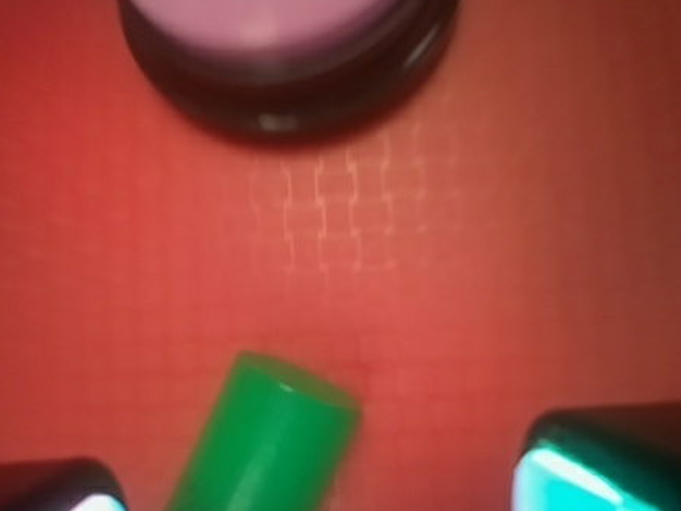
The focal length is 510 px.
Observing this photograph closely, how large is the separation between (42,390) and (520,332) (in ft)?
0.377

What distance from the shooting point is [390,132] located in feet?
0.404

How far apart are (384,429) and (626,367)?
0.056 metres

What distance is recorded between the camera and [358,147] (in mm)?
123

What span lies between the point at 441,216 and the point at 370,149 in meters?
0.023

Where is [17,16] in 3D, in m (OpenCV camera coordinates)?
(-0.088, -0.066, 0.137)

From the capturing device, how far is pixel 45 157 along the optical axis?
0.424ft

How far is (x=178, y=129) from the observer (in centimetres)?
12.7

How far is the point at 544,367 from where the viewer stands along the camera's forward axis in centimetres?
11.2

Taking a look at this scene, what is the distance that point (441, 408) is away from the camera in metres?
0.112

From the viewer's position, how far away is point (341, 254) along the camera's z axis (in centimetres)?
12.0

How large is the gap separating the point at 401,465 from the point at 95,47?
12.9cm

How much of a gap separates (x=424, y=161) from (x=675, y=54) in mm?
67

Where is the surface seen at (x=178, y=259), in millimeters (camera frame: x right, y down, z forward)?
(-39, 1, 122)

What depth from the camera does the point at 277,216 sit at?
12.2 cm

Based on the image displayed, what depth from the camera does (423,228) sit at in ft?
0.391

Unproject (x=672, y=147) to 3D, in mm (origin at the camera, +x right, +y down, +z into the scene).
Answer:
(78, -26, 119)

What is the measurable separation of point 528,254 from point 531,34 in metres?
0.053
